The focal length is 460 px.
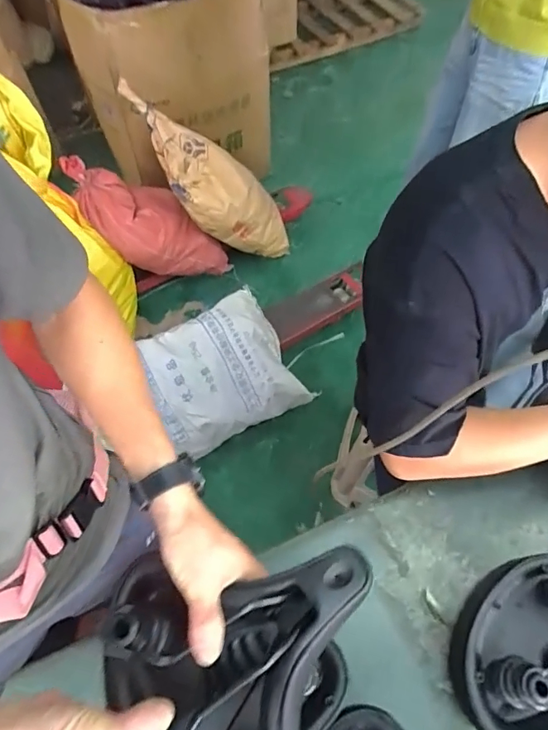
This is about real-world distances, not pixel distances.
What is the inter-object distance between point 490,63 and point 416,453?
0.995 meters

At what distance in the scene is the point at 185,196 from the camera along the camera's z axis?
141.4 centimetres

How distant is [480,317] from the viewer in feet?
1.871

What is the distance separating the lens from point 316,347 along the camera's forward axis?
1712 mm

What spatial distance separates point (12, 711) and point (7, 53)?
1.891 meters

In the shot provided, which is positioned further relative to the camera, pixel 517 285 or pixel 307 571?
pixel 517 285

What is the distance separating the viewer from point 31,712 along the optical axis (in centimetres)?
34.5

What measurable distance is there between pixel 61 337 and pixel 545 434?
585 millimetres

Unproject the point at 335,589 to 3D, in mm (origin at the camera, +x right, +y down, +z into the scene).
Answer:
(53, 191, 394)

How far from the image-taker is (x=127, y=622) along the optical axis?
0.381 m

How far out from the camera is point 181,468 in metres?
0.416

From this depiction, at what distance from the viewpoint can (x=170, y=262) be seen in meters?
1.539

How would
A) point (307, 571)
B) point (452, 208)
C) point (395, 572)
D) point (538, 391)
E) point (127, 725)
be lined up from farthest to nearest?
point (538, 391), point (395, 572), point (452, 208), point (307, 571), point (127, 725)

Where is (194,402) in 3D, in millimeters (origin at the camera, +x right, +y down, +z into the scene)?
(-239, 114, 1395)

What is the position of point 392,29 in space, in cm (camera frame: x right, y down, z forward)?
(58.8, -166.0, 228.6)

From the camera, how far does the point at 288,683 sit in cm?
35.5

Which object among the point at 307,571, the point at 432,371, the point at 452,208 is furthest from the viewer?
the point at 432,371

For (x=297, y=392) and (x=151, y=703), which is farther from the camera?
(x=297, y=392)

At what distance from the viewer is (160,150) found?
1461 mm

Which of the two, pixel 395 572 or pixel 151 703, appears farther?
pixel 395 572

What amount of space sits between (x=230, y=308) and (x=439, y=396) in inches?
39.36

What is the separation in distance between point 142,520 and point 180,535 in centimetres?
27.2

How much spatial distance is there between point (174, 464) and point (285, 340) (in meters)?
1.327
